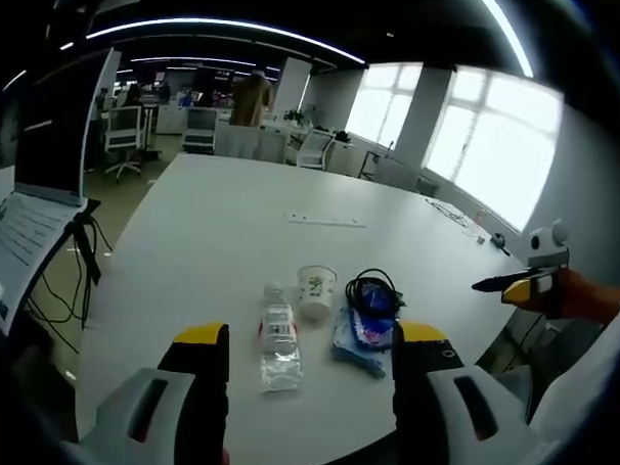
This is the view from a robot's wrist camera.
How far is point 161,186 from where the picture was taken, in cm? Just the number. 58.9
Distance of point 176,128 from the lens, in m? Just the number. 4.128
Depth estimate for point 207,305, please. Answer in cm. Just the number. 31.4
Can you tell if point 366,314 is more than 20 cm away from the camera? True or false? True
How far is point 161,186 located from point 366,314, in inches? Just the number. 28.1
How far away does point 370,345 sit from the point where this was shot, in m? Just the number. 0.310
